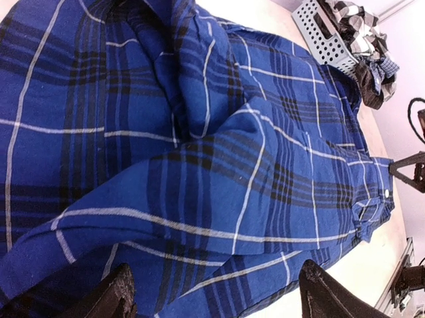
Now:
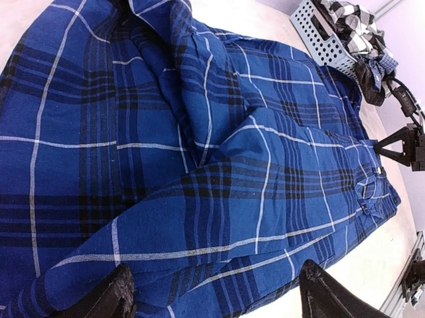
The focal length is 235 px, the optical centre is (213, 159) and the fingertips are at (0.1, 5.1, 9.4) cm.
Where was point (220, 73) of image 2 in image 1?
[220, 62]
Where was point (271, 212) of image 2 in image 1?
[255, 208]
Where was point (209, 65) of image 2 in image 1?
[210, 51]
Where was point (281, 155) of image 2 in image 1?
[274, 147]
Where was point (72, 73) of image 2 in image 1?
[61, 52]
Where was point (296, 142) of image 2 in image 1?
[291, 142]
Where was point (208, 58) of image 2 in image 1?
[209, 43]
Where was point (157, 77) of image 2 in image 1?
[152, 61]
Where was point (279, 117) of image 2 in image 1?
[276, 111]
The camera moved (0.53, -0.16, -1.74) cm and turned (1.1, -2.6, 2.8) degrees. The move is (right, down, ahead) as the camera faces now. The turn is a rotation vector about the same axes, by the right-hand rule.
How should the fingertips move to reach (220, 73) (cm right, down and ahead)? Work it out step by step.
Same point in image 1: (220, 62)
Lens distortion: small
Corrected for the turn = (220, 62) rotated by (-1.1, 2.6, -2.8) degrees = (226, 67)
Parallax in x = 226 - 220 = 6 px, too small to triangulate
Estimated depth ~ 22.4 cm
Right of the camera ~ 0.7 cm
Down from the camera ~ -8.5 cm
Offset = (right, down, depth) - fingertips = (0.7, -8.5, 22.4) - (0.1, 5.1, 9.4) = (0.6, -13.6, 13.0) cm
Would the fingertips close on that exact spot? no
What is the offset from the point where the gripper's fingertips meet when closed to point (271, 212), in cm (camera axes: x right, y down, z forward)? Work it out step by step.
Same point in image 1: (255, 208)
Lens distortion: small
Corrected for the turn = (255, 208) rotated by (-1.1, 2.6, -2.8) degrees = (269, 211)
Parallax in x = 269 - 271 = -2 px, too small to triangulate
Estimated depth ~ 20.8 cm
Right of the camera ~ 5.3 cm
Down from the camera ~ 4.9 cm
Offset = (right, down, depth) - fingertips = (5.3, 4.9, 20.8) - (0.1, 5.1, 9.4) = (5.2, -0.2, 11.4) cm
Would the fingertips close on that exact spot? no
